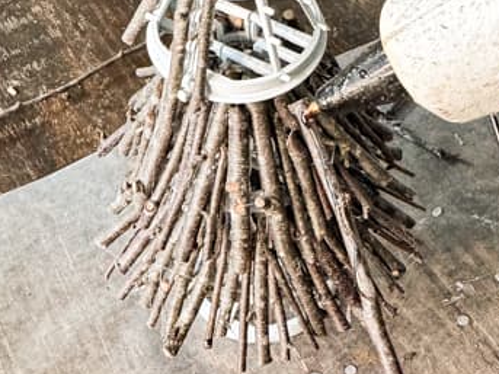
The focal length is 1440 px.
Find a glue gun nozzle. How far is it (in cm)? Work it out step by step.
Pixel: (358, 85)
Edges: (304, 111), (392, 67)
Apparent size = √((392 - 304)² + (111 - 67)²) = 98 px
Actual size ≈ 2.8 cm
Depth = focal length × actual size / apparent size = 1440 × 2.8 / 98 = 41.1 cm
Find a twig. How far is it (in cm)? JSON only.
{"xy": [352, 255], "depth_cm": 42.2}
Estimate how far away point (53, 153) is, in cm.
54.4
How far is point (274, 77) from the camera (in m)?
0.405
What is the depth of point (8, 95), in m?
0.566
